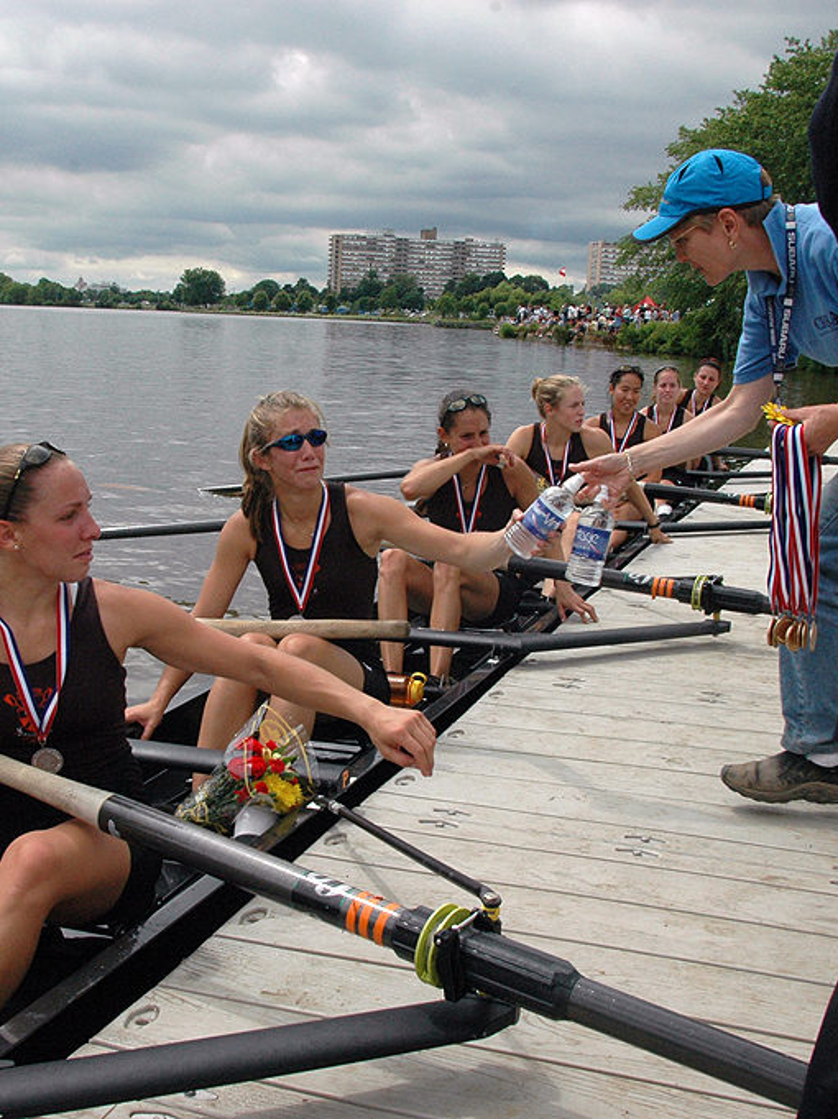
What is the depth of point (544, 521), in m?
3.750
